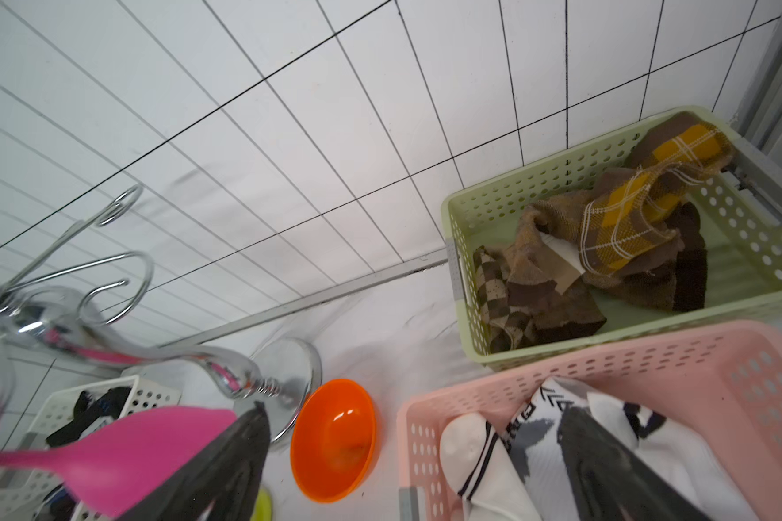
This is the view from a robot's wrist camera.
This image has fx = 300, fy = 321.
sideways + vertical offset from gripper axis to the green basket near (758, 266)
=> 33.1 centimetres to the right; 4.8 centimetres down.
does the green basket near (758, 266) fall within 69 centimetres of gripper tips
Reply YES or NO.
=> YES.
